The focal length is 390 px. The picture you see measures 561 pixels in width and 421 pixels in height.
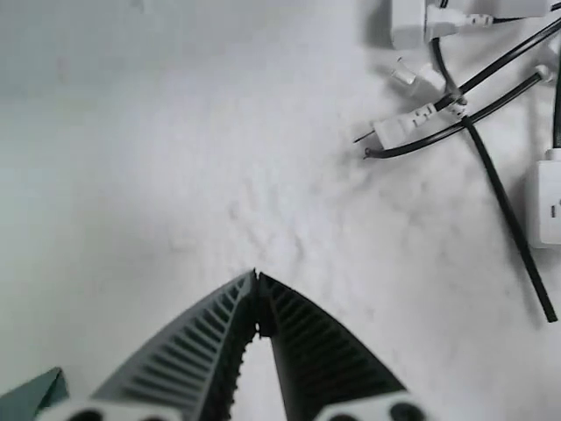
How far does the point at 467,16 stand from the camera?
0.799ft

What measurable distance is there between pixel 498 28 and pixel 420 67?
0.065 metres

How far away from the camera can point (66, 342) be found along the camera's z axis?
288 millimetres

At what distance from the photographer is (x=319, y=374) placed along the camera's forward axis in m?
0.089

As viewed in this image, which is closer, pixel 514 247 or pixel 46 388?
pixel 514 247

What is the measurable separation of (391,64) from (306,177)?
95 mm

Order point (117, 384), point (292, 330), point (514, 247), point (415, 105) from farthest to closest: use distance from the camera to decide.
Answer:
1. point (415, 105)
2. point (514, 247)
3. point (292, 330)
4. point (117, 384)

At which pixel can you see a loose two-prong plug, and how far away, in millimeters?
[405, 129], 256 millimeters

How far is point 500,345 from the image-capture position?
227 mm

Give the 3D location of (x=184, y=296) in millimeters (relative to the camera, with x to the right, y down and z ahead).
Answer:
(-67, 59, 274)

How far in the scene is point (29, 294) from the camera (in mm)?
301

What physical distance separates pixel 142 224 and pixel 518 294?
24.9 centimetres

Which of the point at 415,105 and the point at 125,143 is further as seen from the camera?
the point at 125,143

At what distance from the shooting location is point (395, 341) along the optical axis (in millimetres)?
240

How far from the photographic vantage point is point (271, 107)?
0.926 feet

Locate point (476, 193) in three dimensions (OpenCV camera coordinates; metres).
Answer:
(0.120, -0.010, 0.244)

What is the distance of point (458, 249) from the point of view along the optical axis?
24.1cm

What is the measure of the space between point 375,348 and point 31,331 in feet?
0.818
